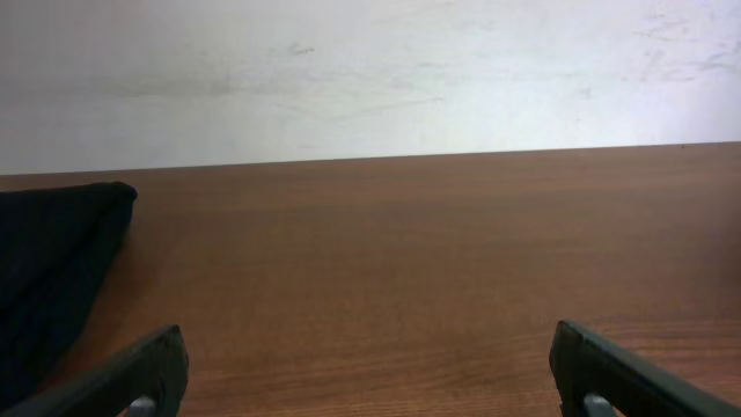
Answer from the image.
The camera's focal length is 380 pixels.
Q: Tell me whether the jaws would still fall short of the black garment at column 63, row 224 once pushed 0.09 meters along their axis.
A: yep
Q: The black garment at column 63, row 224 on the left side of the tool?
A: yep
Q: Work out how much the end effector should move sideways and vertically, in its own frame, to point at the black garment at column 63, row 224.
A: left by 0.270 meters, then down by 0.083 meters
